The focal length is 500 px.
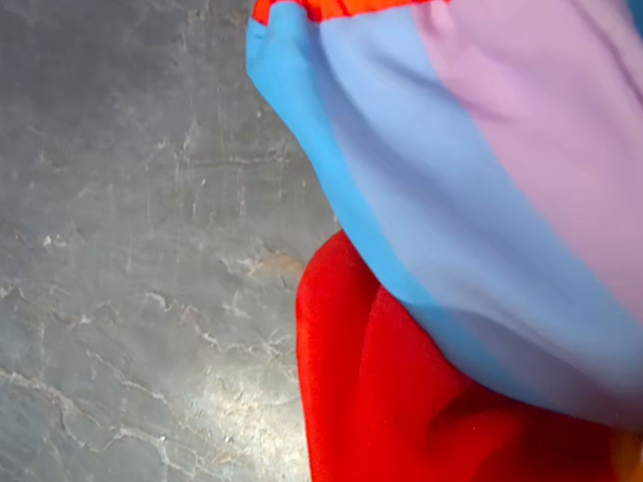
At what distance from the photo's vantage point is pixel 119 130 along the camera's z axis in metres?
0.260

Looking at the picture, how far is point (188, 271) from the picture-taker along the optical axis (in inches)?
9.59

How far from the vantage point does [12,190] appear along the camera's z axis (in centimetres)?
28.1

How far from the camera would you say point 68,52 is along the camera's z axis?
272 mm

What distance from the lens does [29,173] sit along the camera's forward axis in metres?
0.277

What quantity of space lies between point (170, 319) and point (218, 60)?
0.385ft

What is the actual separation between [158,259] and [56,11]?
0.442ft

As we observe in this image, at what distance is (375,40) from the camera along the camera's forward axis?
106mm

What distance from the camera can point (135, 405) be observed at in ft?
0.820

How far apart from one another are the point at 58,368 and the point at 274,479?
126mm

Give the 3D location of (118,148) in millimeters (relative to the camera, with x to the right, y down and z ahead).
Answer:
(-98, -42, 260)

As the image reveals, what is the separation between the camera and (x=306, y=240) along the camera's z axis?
8.81 inches

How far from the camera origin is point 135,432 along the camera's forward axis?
0.249m

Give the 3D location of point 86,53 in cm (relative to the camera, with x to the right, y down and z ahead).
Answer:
(-11.7, -8.8, 26.8)

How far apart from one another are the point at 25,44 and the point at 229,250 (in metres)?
0.157

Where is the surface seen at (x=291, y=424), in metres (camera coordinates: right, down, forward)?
(-0.012, 0.077, 0.223)
